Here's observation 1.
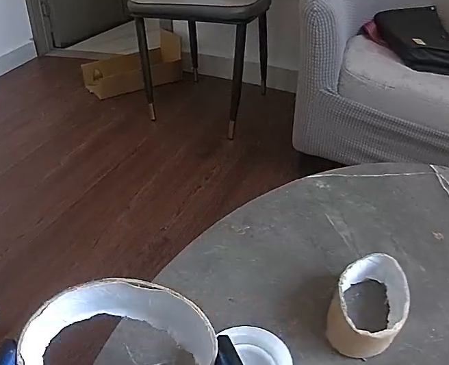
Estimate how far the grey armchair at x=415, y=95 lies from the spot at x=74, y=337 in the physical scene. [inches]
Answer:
36.2 inches.
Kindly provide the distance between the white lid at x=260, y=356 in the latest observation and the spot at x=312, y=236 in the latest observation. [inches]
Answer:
3.7 inches.
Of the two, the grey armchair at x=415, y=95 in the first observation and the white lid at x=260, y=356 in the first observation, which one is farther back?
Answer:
The grey armchair.
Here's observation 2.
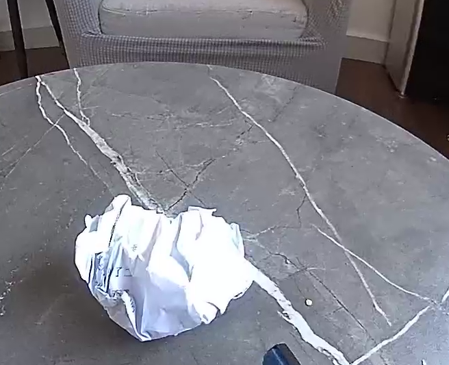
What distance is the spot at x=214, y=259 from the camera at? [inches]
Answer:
5.3 inches.
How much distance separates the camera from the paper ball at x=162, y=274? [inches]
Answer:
5.0 inches.
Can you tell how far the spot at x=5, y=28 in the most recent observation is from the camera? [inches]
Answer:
59.2 inches.
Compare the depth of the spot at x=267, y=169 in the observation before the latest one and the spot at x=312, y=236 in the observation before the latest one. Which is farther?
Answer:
The spot at x=267, y=169 in the observation before the latest one.
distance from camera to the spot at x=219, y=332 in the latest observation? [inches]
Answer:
5.9 inches.
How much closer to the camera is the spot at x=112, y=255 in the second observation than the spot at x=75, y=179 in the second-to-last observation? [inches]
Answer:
40.7 inches.
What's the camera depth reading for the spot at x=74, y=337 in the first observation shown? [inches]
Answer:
29.2 inches.
